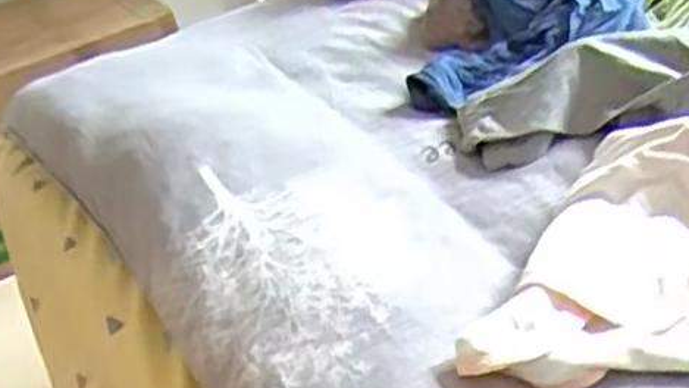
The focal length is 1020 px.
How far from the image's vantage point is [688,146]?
696 millimetres

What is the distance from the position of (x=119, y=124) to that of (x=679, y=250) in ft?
1.887

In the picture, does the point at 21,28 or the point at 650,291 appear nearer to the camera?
the point at 650,291

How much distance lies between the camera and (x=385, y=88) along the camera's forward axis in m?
1.010

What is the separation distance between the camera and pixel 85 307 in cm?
92.9

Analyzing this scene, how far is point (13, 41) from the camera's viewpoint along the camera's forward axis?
212.8 centimetres

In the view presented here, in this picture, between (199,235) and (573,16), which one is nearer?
(199,235)

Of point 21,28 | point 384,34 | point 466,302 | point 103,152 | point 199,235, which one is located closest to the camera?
point 466,302

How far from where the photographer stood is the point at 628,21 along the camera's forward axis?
931 mm

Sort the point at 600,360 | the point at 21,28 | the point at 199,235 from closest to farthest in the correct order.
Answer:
the point at 600,360
the point at 199,235
the point at 21,28

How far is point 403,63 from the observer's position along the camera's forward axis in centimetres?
105.2

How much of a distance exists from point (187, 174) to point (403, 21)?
16.71 inches

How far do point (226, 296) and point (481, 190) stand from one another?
0.230m

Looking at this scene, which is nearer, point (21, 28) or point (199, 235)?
point (199, 235)

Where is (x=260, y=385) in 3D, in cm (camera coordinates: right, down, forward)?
(-5.2, 12.0, 64.5)

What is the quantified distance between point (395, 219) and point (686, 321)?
229 mm

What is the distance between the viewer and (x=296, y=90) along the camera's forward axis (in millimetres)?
1028

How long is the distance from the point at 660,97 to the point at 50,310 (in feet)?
2.058

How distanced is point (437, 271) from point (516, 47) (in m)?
0.382

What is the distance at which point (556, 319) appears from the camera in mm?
604

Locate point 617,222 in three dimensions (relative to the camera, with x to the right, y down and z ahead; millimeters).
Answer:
(186, 20, 682)

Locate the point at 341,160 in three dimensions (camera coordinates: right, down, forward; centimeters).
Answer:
(-0.2, -2.7, 84.1)

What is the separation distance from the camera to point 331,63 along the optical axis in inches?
42.06
